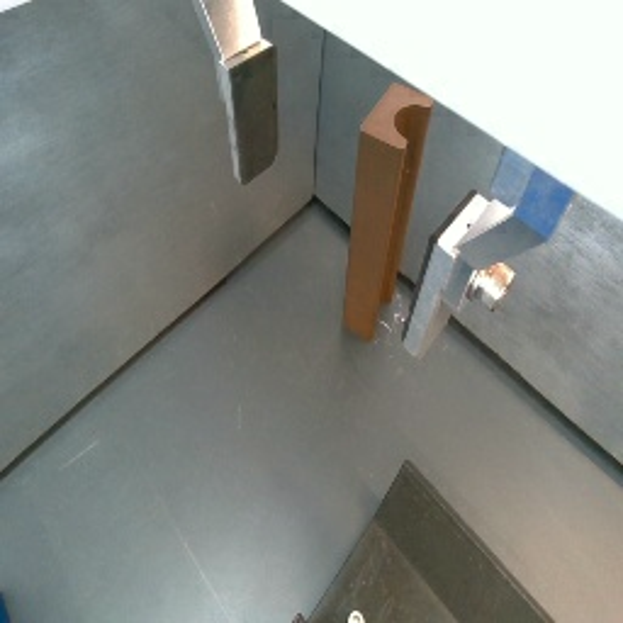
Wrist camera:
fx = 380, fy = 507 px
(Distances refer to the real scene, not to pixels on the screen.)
A straight line from the point at (x=573, y=456) to the point at (x=344, y=595) would be 19.3 centimetres long.
Going straight from the point at (x=37, y=295) to the point at (x=368, y=271) covers 25.0 centimetres.
The point at (x=368, y=271) is farther from the camera than the point at (x=541, y=232) by 19.6 centimetres.
A straight line from the point at (x=45, y=563) to the point at (x=541, y=232) would be 32.2 centimetres long.
In the depth comparison of the point at (x=344, y=595) and the point at (x=37, y=295), the closer one is the point at (x=344, y=595).
From the lens, the point at (x=261, y=332) is about 34.3 centimetres away.
The distance from the camera to the point at (x=573, y=456) is 28.8 centimetres.
The camera's distance to the point at (x=45, y=563) comes out to 25.9 centimetres.
